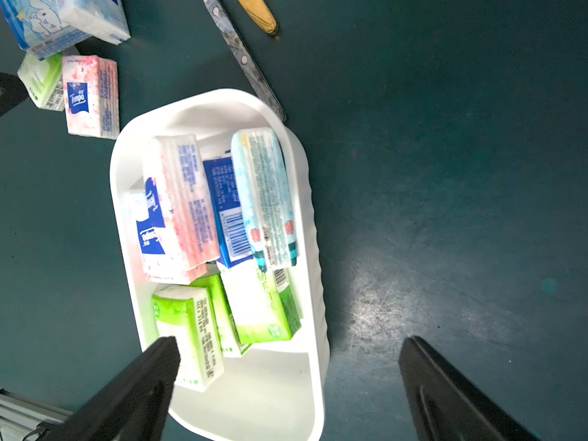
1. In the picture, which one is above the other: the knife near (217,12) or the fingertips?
the knife near (217,12)
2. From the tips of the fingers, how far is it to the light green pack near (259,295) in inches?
4.5
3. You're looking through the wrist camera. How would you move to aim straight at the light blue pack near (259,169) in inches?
left: 0.7; up: 1.8
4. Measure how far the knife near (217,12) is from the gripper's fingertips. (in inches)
9.7
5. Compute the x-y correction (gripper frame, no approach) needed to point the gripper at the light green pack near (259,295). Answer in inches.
left: 0.9; down: 2.4
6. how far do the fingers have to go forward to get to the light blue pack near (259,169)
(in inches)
2.8
